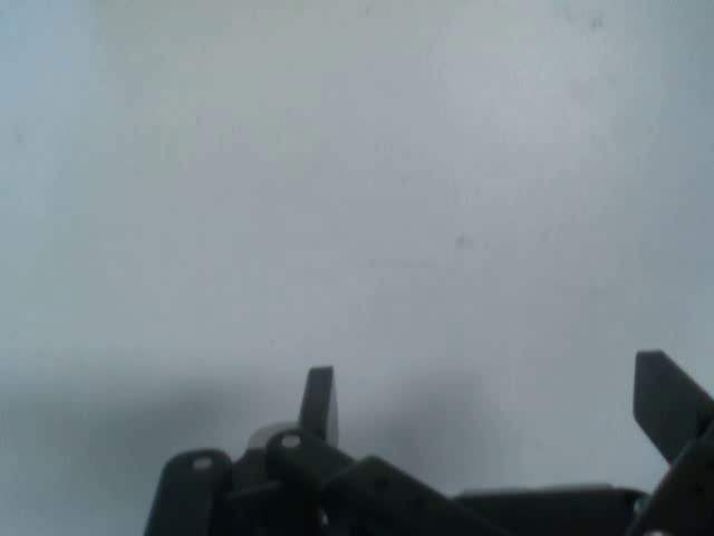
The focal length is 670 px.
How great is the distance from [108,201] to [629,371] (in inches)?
8.54

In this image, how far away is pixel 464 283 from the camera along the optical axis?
0.269m

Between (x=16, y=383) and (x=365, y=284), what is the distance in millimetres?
141

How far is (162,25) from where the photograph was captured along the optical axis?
0.254 m

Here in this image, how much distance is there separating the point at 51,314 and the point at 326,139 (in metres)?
0.126

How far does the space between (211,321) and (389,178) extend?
0.295ft

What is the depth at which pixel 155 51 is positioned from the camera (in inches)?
10.04

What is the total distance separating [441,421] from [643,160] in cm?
13.1

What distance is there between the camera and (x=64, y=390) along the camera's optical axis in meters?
0.265

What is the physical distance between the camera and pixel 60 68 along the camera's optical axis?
0.833 ft

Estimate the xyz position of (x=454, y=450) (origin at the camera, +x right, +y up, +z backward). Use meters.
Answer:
(0.039, -0.075, -0.276)

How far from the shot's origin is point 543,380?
27.5cm

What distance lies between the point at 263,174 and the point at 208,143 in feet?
0.079

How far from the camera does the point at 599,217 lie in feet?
0.885

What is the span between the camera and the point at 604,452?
0.279 meters

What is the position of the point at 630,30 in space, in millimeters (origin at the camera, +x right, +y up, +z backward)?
(106, 92, -263)

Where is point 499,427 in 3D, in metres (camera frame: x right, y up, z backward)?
(0.058, -0.065, -0.276)

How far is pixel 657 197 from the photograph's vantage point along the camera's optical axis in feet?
0.886
